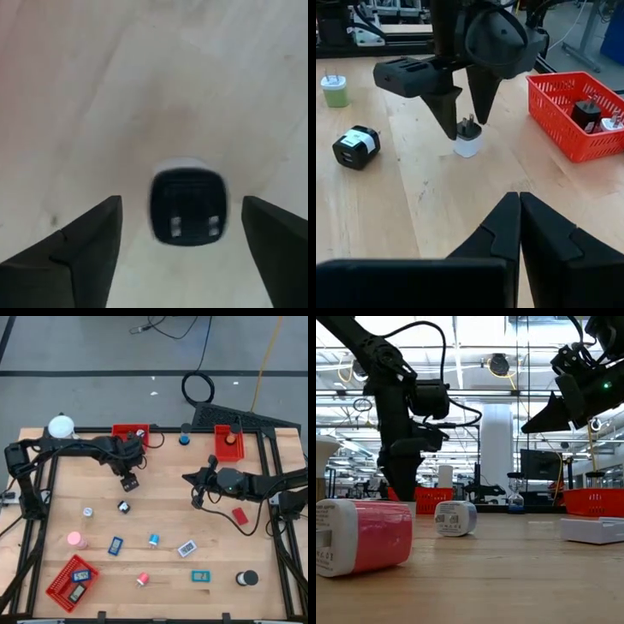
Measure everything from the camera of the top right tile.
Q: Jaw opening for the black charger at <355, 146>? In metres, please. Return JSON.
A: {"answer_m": 0.05}
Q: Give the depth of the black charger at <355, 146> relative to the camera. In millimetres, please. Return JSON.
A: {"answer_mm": 289}
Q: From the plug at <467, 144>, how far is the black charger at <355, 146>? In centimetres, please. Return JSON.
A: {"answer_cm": 12}
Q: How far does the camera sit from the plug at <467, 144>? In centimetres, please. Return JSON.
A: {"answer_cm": 33}
